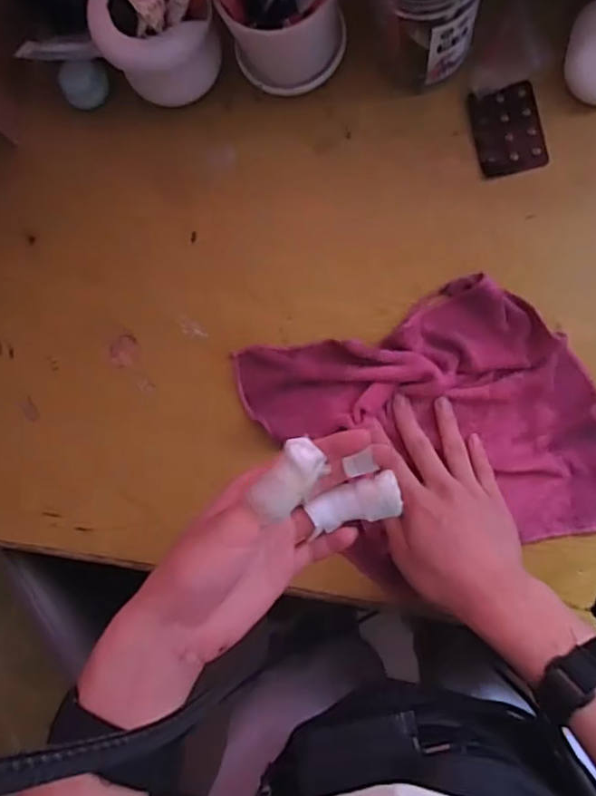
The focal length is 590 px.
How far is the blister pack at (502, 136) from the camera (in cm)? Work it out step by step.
Endpoints: (497, 90), (517, 174)
Real size ~ 7.5 cm
Size in pixels = sqrt((517 - 497)**2 + (174 - 90)**2) = 86 px
Depth = focal length * real size / size in pixels = 590 * 7.5 / 86 = 51.5 cm
